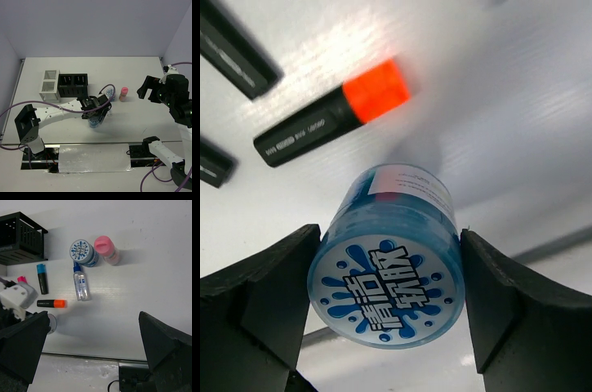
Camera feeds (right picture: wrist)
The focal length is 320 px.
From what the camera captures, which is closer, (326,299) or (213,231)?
(326,299)

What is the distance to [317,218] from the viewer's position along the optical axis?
0.806 ft

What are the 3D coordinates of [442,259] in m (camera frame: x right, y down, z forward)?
(0.017, 0.023, 0.116)

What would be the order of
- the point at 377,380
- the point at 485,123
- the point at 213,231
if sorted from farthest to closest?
1. the point at 377,380
2. the point at 213,231
3. the point at 485,123

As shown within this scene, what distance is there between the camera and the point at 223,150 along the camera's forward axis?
0.736 ft

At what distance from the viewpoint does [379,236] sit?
11.4 cm

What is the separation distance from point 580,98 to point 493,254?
142 mm

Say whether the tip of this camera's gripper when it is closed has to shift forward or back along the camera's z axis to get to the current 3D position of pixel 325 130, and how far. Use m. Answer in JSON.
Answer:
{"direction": "forward", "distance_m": 0.049}

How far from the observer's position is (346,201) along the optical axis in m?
0.15

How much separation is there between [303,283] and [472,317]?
0.213 feet

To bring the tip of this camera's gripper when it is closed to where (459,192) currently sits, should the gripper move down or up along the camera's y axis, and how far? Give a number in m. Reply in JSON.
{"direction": "up", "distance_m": 0.021}

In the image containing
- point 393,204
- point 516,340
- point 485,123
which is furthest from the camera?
point 485,123

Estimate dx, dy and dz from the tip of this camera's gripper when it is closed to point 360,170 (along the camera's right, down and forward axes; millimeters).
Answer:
(-21, -35, 76)

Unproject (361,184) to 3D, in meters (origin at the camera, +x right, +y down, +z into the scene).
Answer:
(-0.017, -0.005, 0.154)

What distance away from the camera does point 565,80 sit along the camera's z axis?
0.19 meters

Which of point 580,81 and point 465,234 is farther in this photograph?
point 580,81

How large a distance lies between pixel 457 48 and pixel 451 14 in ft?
0.06

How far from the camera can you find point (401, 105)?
0.20m

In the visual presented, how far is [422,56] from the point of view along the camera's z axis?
18.9 centimetres

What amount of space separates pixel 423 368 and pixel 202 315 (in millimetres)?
297

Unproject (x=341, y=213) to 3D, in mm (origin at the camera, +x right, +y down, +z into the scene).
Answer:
(-23, 7, 134)

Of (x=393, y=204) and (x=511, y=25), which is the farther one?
(x=511, y=25)

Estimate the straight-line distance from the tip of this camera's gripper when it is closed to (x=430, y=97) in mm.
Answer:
97

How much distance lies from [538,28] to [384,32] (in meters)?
0.09

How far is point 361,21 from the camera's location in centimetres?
18.2

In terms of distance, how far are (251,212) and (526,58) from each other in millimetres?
217

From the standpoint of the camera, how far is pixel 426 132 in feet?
0.69
